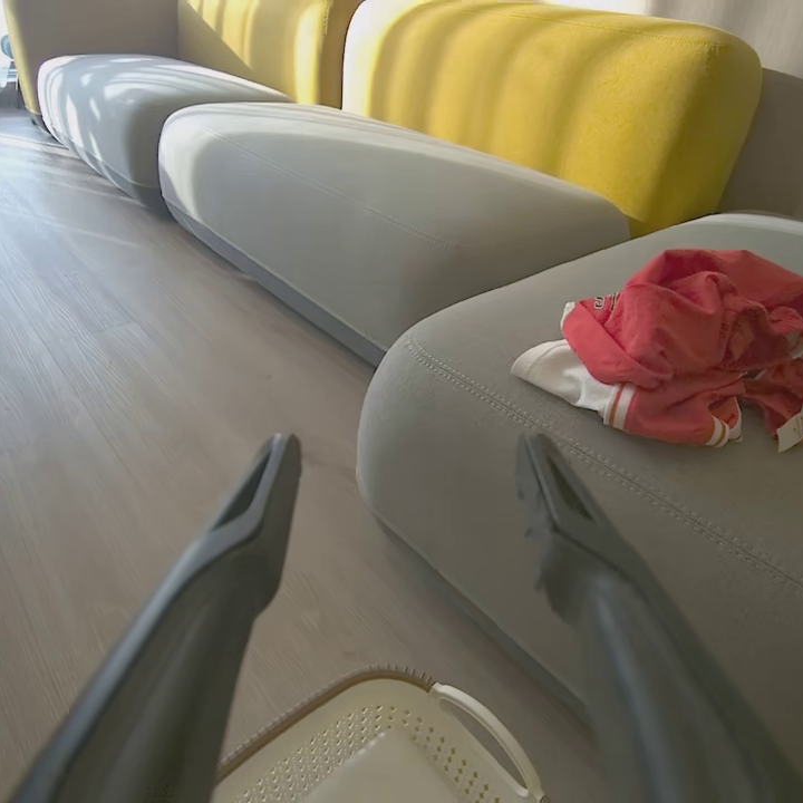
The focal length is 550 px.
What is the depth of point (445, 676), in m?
0.614
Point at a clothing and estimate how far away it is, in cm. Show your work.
Position in the image: (700, 341)
Endpoints: (667, 439), (679, 250)
Size in the image = sqrt((679 - 667)**2 + (439 - 250)**2) = 189 px
Physical size ~ 15.4 cm
Depth = focal length * physical size / size in the image = 550 * 15.4 / 189 = 44.8 cm
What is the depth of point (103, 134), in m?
1.669
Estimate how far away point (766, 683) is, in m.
0.370
